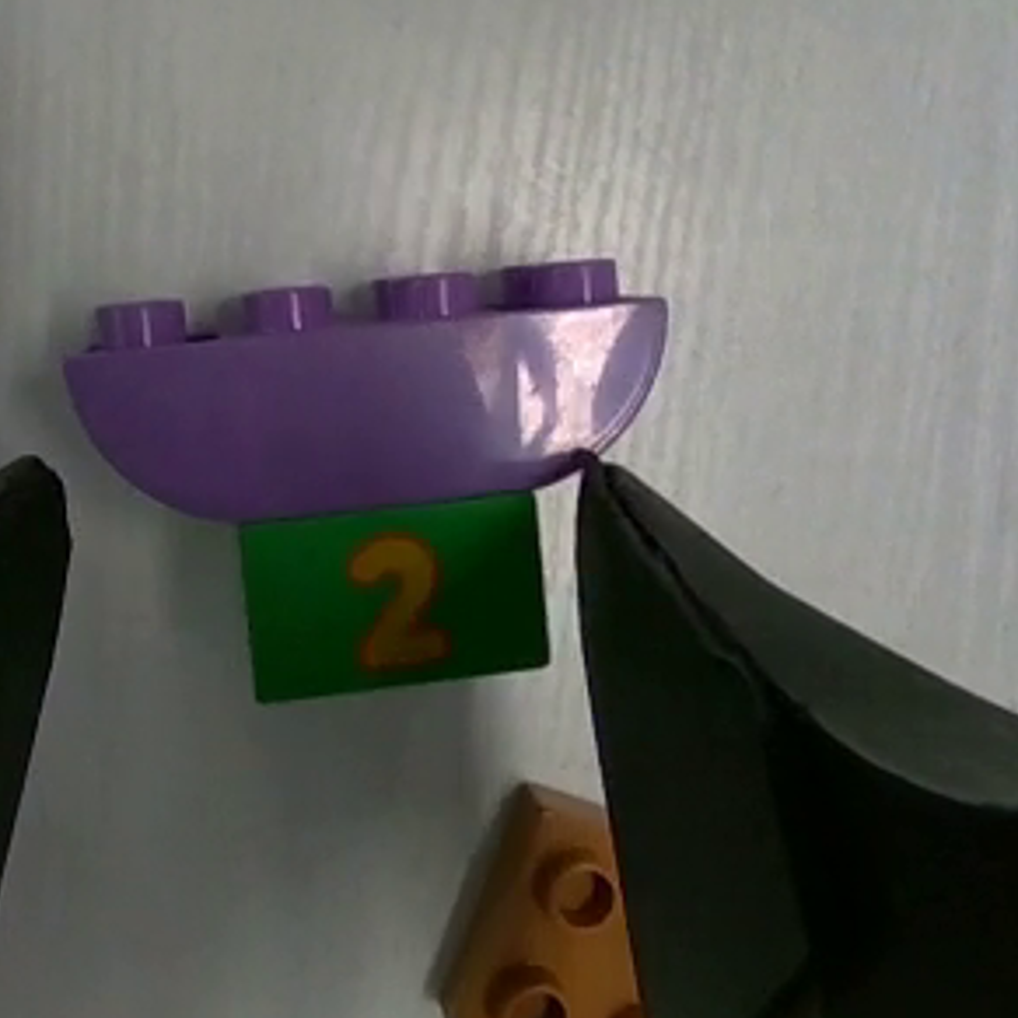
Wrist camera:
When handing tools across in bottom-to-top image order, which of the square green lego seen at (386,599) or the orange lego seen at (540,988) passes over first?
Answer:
The orange lego.
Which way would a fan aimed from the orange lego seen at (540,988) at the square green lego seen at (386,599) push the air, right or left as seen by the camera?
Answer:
Left.
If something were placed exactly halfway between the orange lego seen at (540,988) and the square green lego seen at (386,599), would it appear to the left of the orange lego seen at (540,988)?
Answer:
Yes.
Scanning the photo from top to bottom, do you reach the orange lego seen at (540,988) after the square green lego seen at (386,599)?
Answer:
Yes.
